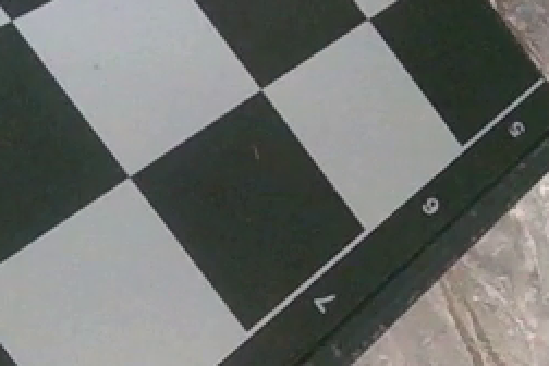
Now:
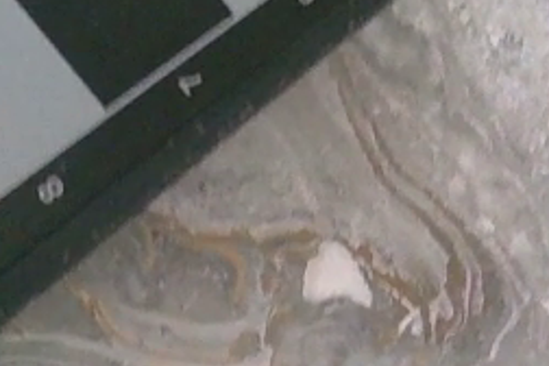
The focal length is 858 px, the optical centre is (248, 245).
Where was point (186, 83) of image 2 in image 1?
[321, 301]
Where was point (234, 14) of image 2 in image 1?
[365, 229]
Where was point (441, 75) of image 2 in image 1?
[534, 261]
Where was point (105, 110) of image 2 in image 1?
[246, 331]
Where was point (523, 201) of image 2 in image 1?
out of view
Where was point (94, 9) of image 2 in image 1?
[236, 229]
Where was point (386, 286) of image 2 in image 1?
out of view
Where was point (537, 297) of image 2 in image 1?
out of view
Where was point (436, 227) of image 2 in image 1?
out of view
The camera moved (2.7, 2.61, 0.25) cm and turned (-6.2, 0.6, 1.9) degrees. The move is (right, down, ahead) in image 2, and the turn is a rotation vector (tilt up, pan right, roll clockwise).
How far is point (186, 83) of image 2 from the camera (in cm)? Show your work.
Same point in image 1: (321, 301)
Lens distortion: small
Corrected for the turn = (321, 301) rotated by (6.2, -0.6, -1.9) degrees = (312, 206)
Shift in x = 312 - 186 = 126 px
Pixels from centre = 312 - 248 = 64 px
Depth = (focal length × move right - pixels from centre × move ahead) / shift = (858 × 2.7 - 64 × 0.25) / 126 = (2316.6 - 16) / 126 = 2300.6 / 126 = 18.3 cm
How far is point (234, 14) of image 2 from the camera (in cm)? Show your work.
Same point in image 1: (365, 229)
Lens distortion: small
Corrected for the turn = (365, 229) rotated by (6.2, -0.6, -1.9) degrees = (355, 132)
Shift in x = 355 - 234 = 121 px
Pixels from centre = 355 - 248 = 107 px
Depth = (focal length × move right - pixels from centre × move ahead) / shift = (858 × 2.7 - 107 × 0.25) / 121 = (2316.6 - 26.75) / 121 = 2289.85 / 121 = 18.9 cm
